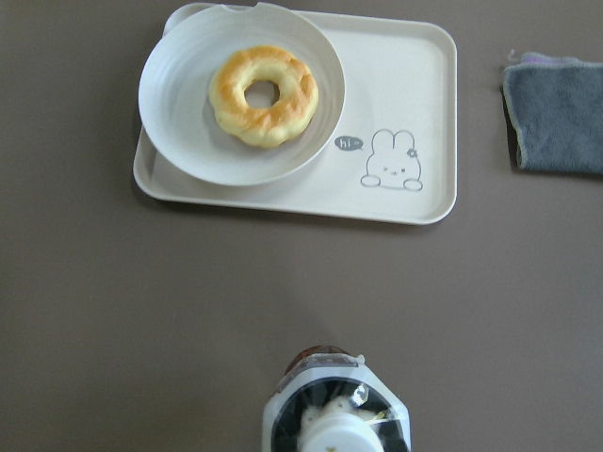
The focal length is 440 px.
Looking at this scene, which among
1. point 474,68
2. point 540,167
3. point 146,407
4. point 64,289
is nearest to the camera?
point 146,407

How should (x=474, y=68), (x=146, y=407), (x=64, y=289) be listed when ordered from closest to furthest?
(x=146, y=407) < (x=64, y=289) < (x=474, y=68)

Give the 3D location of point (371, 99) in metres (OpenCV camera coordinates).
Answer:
(0.071, -0.129, 0.449)

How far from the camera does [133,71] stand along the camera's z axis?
0.457 metres

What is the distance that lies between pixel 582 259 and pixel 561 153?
10.4 cm

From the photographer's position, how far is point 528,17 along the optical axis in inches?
18.94

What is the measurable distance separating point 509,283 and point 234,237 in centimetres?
25.7

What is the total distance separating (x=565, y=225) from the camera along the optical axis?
0.415m

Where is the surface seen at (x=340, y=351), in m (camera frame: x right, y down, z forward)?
(0.033, 0.110, 0.375)

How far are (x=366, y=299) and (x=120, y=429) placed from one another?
0.235 m

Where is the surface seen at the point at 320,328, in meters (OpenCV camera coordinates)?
(0.016, 0.092, 0.386)

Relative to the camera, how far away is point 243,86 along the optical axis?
1.391ft

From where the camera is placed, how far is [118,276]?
39.7cm

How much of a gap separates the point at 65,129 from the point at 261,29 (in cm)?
22.4

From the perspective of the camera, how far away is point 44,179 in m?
0.422

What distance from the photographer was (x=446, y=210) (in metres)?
0.407

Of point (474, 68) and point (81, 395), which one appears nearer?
point (81, 395)

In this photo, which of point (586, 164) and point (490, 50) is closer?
point (586, 164)

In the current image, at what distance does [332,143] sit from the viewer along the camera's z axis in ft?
1.426

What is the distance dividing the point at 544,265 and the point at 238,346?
28.9 centimetres

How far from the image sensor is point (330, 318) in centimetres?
38.8

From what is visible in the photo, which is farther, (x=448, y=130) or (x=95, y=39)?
(x=95, y=39)

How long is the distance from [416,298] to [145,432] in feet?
0.849
